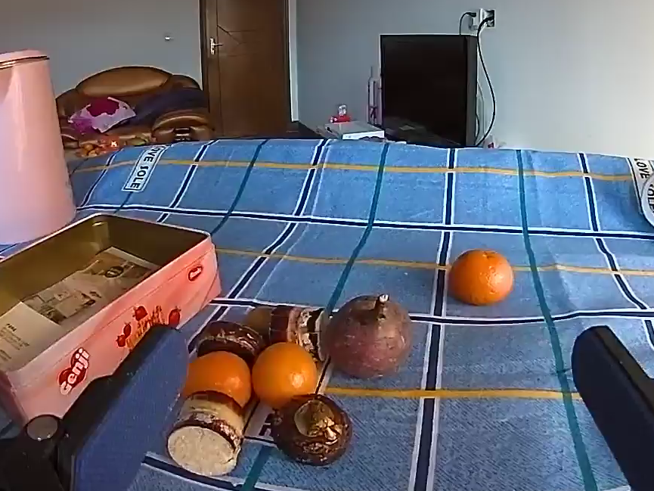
Operator: How wide must the gripper open to fit around the purple-brown fruit at <367, 340>? No need to be exact. Reply in plain English.
Robot: It measures about 0.05m.
Operator: What would you say the width of the tangerine at <480, 275> is? No need to be exact. Reply in plain English.
Robot: 0.05m
Operator: Which one is deeper in the image, the tangerine at <480, 275> or the pink kettle at <14, 146>? Reply in plain English.
Robot: The pink kettle is deeper.
Operator: Quick check: how far is the tangerine at <480, 275> from the pink kettle at <14, 146>? No need to be exact. Reply in plain English.
Robot: roughly 0.50m
